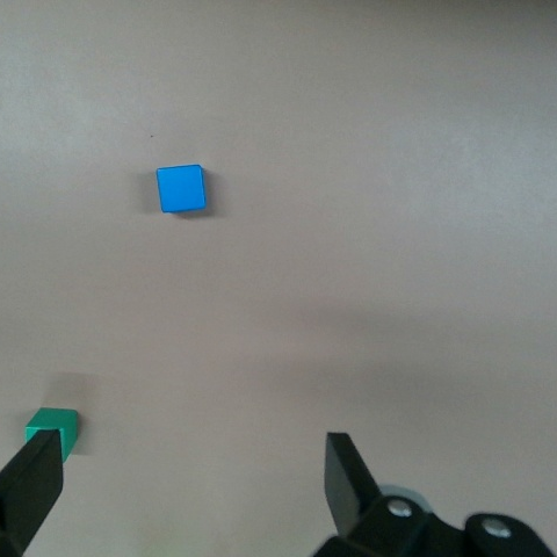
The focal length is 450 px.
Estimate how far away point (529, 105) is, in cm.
54.3
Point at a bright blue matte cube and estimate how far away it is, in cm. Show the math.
Pixel: (180, 182)
Edges: (179, 166), (183, 211)
Apparent size = sqrt((183 - 179)^2 + (211 - 166)^2) = 45 px
Actual size ≈ 5.0 cm
Distance from the camera = focal length * actual size / apparent size = 450 * 5.0 / 45 = 50.0 cm
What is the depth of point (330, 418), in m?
0.62
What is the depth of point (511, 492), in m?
0.65
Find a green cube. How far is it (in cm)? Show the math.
Pixel: (48, 418)
Edges: (34, 416), (75, 439)
Apparent size = sqrt((75 - 34)^2 + (439 - 416)^2) = 47 px
Actual size ≈ 6.1 cm
Distance from the camera = focal length * actual size / apparent size = 450 * 6.1 / 47 = 58.4 cm
